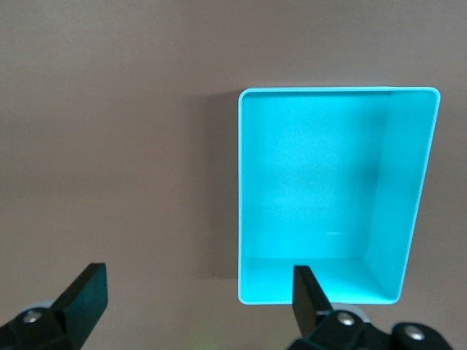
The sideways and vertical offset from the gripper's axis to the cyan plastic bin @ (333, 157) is 0.19 m to the right and 0.02 m up.
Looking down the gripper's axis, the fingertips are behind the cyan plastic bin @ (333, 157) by 0.35 m.
